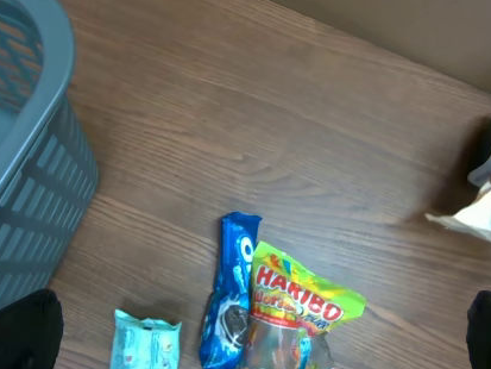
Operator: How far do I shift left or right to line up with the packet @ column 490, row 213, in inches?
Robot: About 10.4 inches to the right, I think.
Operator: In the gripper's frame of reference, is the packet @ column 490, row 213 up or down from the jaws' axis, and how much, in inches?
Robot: Move the gripper 6.3 inches down.
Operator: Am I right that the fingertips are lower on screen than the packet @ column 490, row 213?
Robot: Yes.
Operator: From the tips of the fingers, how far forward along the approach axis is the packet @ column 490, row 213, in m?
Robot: I'd say 0.307 metres.
